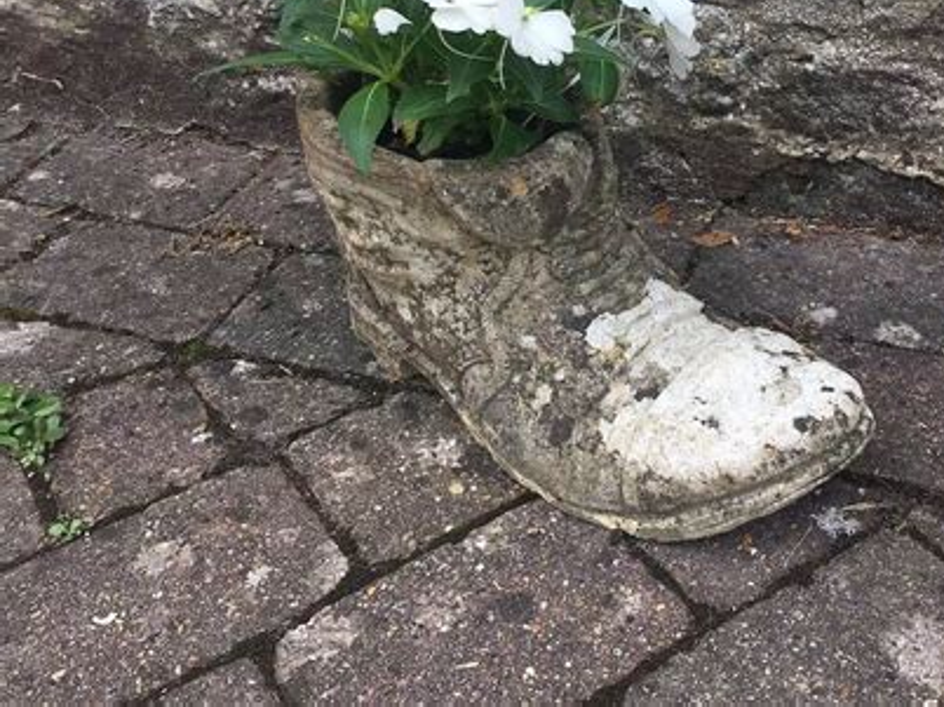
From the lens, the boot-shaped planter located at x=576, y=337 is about 98.2 centimeters away.
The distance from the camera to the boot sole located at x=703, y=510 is 92.3 centimeters.
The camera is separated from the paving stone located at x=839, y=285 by 114.0 centimeters.
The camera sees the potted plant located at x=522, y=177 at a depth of 95.8 centimeters.
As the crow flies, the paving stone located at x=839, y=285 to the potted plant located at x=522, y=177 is 26.9 centimeters.
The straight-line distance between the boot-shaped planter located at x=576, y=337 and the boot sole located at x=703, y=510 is 11.5 centimeters.
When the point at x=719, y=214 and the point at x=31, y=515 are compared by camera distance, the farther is the point at x=719, y=214.
